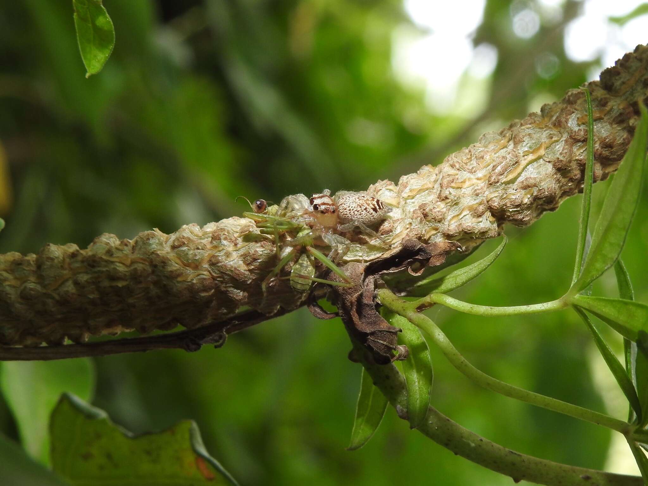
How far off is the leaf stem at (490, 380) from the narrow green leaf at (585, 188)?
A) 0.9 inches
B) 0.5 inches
A
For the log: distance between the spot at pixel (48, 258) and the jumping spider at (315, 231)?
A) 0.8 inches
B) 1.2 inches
B
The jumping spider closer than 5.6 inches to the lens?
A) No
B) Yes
B
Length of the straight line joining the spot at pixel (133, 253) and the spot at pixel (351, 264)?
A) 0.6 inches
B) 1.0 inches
B
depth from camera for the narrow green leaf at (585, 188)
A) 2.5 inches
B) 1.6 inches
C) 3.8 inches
C
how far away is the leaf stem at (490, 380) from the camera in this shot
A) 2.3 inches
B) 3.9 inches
B
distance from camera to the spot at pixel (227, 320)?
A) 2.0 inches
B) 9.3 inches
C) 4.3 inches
C
